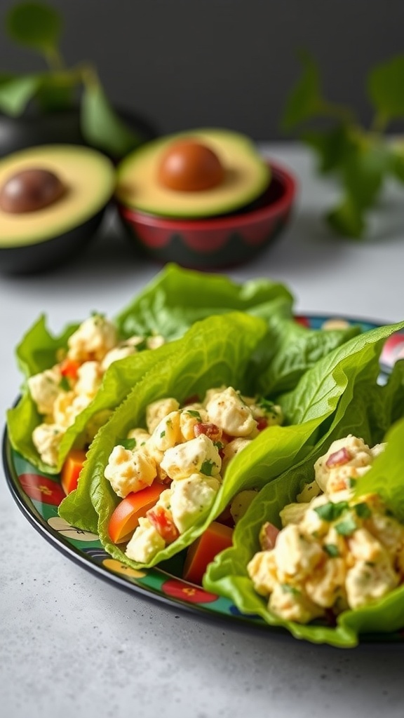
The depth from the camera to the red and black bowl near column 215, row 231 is 98.8 centimetres.
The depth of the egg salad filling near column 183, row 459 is 68.7 centimetres.
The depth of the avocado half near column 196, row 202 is 100.4 centimetres.
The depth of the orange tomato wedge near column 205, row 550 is 68.0 centimetres.
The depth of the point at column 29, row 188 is 100.0 centimetres.
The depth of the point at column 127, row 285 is 101.9 centimetres.
